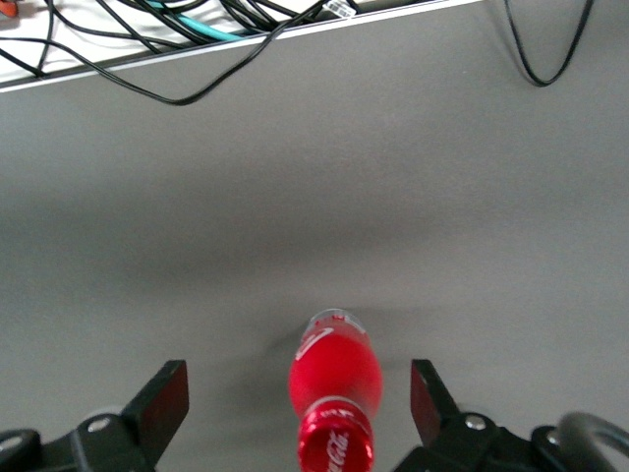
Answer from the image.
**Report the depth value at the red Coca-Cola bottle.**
6.3 inches

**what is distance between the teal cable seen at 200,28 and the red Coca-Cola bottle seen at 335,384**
11.9 inches

